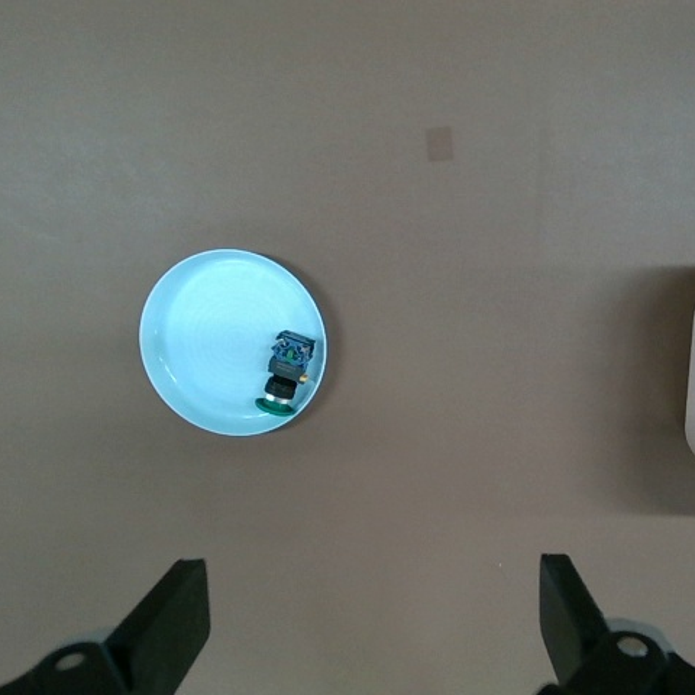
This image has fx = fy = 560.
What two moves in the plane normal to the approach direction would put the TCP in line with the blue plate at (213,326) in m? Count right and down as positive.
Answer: [-0.189, -0.055]
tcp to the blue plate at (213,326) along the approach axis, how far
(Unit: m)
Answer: 0.401
